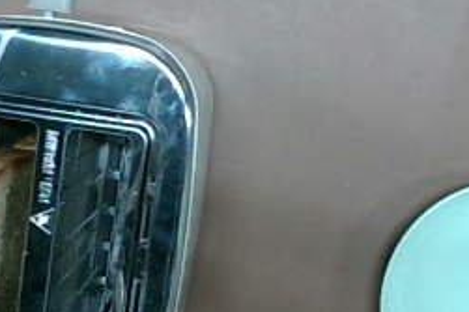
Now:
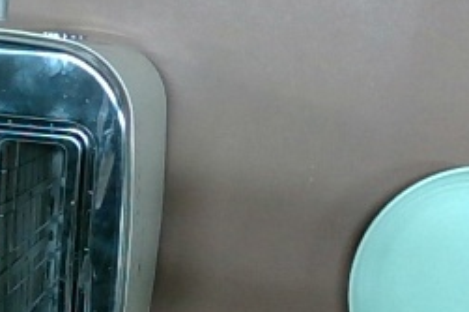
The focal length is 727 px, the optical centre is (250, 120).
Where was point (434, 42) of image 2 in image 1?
out of view
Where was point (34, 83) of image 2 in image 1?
[105, 74]
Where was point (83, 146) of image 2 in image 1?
[148, 139]
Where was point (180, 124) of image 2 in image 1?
[223, 124]
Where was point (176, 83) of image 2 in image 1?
[221, 84]
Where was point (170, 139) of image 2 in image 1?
[213, 138]
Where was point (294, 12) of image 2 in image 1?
[340, 20]
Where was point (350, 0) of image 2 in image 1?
[396, 12]
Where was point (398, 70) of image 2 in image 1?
[439, 82]
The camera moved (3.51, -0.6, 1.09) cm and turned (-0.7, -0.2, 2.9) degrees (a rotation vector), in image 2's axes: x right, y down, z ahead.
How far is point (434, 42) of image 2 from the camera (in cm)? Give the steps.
Same point in image 1: out of view, so can't triangulate
Estimated depth ≈ 55.7 cm
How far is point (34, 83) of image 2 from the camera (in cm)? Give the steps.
Same point in image 1: (105, 74)
Lens distortion: small
Corrected for the turn = (105, 74) rotated by (0.7, 0.2, -2.9) degrees = (105, 72)
Parallax in x = 105 - 34 = 71 px
Pixels from centre = 105 - 250 = -145 px
Depth = (focal length * move right - pixels from centre * move ahead) / parallax = (727 * 3.51 - (-145) * 1.09) / 71 = (2551.77 - (-158.05)) / 71 = 2709.82 / 71 = 38.2 cm
